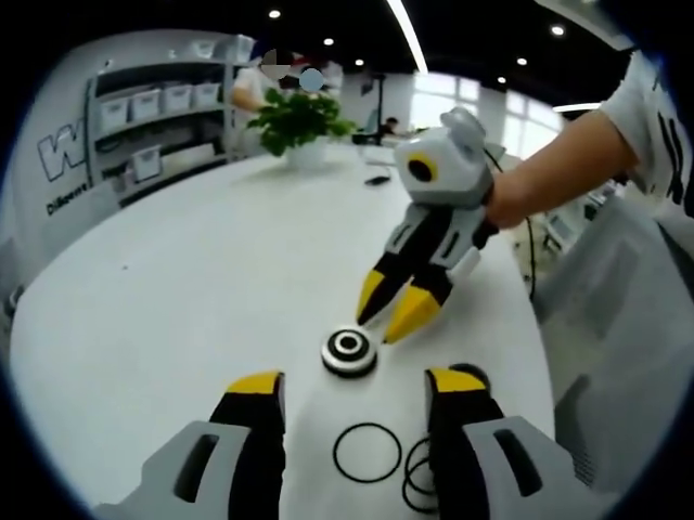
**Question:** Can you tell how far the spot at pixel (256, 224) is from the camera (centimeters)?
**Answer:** 37.5 cm

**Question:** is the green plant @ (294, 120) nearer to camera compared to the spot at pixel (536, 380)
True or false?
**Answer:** false

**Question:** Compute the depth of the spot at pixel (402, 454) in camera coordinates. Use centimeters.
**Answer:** 11.0 cm

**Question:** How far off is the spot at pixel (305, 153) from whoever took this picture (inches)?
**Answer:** 27.3 in

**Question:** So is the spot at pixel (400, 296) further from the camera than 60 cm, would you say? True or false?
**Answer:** false

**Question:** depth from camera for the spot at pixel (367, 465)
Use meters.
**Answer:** 0.104 m

